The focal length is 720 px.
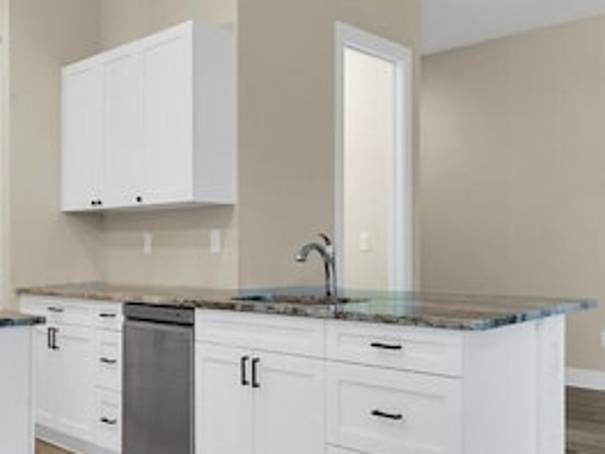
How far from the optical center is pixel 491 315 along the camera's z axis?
7.23 feet

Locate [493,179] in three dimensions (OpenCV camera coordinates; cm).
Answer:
(161, -38, 613)

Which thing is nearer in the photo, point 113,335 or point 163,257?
point 113,335

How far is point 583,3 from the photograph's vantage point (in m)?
5.34

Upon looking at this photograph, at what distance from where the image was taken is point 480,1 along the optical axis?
5275 mm

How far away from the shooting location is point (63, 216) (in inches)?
174

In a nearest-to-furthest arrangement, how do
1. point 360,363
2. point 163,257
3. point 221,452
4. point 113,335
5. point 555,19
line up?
point 360,363 < point 221,452 < point 113,335 < point 163,257 < point 555,19

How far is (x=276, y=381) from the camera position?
8.78ft

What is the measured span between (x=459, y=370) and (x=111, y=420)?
6.48ft

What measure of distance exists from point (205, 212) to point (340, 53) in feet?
4.19

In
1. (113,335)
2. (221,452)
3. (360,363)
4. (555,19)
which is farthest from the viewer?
(555,19)

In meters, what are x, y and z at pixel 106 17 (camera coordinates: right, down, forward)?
(-1.24, -1.32, 4.59)

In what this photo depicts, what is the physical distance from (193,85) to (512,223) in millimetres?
3405

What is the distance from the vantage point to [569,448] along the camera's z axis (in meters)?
3.89

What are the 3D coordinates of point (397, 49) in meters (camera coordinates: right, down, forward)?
(0.62, -1.16, 4.80)

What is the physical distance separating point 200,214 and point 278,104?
0.74 m

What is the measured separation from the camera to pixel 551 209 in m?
5.79

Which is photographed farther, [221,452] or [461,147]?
[461,147]

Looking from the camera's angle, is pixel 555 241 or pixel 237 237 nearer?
pixel 237 237

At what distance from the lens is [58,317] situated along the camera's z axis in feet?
12.5

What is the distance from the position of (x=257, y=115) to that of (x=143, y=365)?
1.44m

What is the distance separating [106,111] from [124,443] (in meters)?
1.85

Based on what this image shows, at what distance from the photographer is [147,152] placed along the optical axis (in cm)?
378
